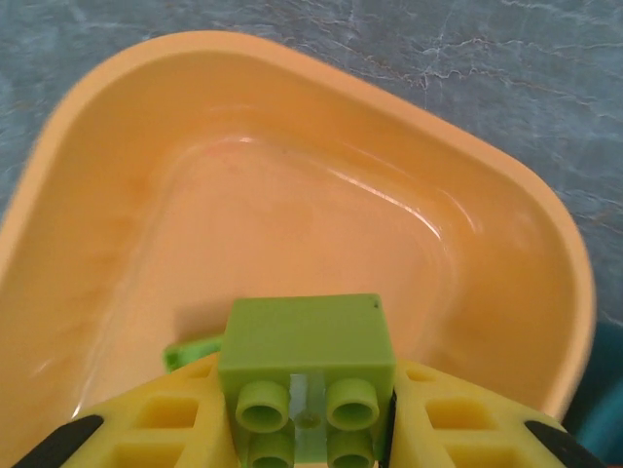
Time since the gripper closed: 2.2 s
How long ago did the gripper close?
The gripper closed 2.2 s ago.
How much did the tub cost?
I can't tell what the tub cost from a photo.
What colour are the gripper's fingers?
The gripper's fingers are yellow, with black parts.
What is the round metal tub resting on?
The tub looks like plastic with rounded corners, not round metal; it's on a grey, veined surface.
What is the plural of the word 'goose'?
The plural of 'goose' is 'geese'.
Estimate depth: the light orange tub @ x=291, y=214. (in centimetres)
16.5 centimeters
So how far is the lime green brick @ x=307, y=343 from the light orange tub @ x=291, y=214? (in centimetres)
10.1 centimeters
